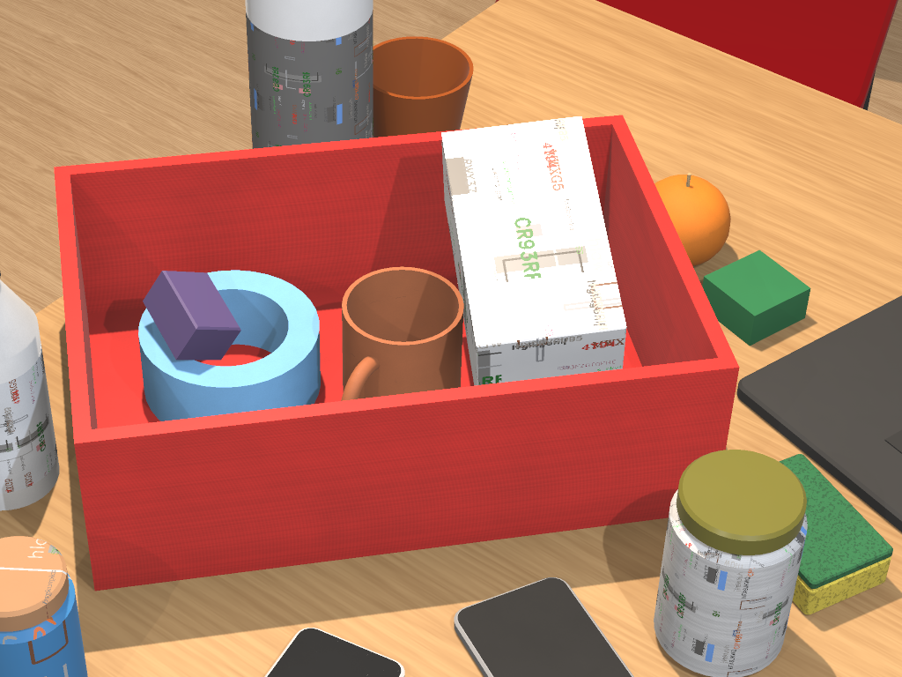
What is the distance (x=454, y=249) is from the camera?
1.218 metres

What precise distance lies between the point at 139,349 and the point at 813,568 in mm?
469

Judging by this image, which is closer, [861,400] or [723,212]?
[861,400]

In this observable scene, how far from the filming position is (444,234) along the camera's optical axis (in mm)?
1333

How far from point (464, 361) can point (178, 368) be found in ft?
0.651

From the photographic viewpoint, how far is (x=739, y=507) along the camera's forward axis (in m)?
1.035

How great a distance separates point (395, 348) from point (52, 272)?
149.7cm

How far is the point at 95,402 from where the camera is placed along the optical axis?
1251 millimetres

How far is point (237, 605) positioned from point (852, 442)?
403 mm

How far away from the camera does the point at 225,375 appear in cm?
120.3

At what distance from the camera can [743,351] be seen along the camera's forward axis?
1.311 m

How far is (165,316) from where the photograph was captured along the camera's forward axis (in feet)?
3.971

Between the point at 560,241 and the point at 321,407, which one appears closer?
the point at 321,407

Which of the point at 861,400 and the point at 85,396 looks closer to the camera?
the point at 85,396

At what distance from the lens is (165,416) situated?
4.039 ft

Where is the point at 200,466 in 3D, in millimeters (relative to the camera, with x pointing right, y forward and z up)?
(-141, 1084, -72)

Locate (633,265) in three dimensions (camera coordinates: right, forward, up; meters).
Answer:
(0.122, 1.285, 0.048)
